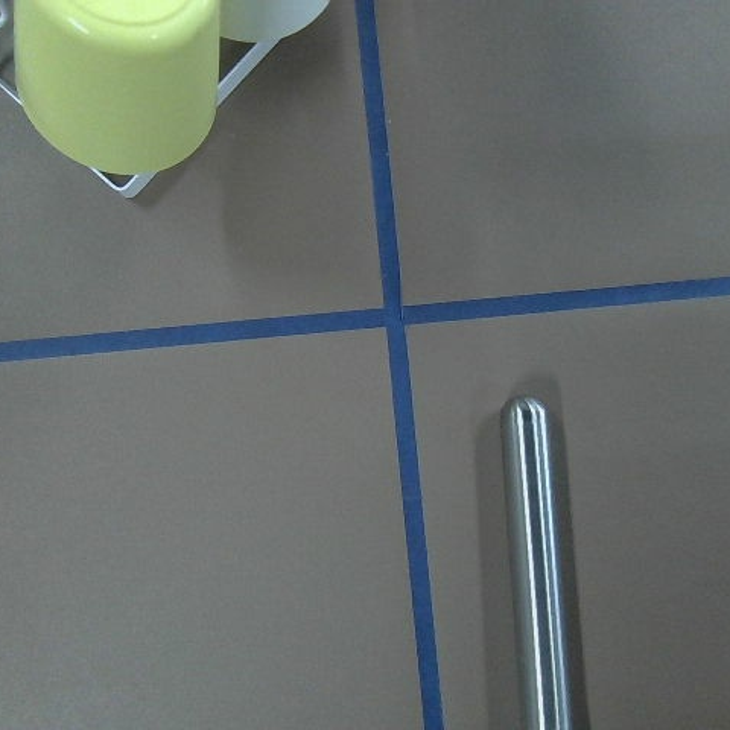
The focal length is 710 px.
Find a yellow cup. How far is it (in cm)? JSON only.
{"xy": [116, 75], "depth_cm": 22.3}
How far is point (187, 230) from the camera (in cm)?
36.1
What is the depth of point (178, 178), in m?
0.361
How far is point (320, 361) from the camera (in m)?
0.362
